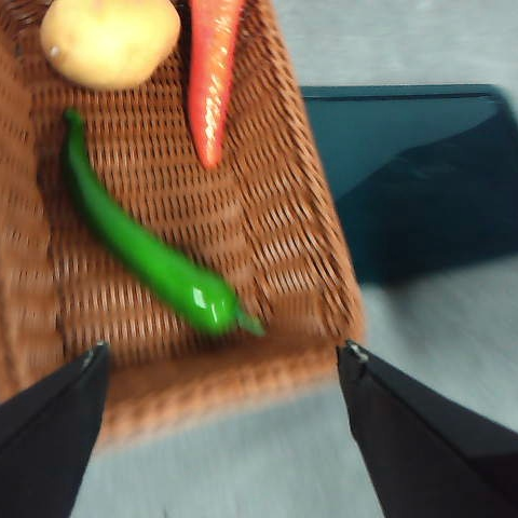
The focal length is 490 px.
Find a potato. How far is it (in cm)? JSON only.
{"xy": [104, 43], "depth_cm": 28.0}
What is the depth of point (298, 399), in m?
0.324
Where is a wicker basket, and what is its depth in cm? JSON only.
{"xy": [255, 218], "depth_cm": 32.9}
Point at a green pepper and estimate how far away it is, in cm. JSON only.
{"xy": [200, 296], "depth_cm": 27.4}
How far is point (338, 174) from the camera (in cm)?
38.5
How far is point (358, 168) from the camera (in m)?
0.393
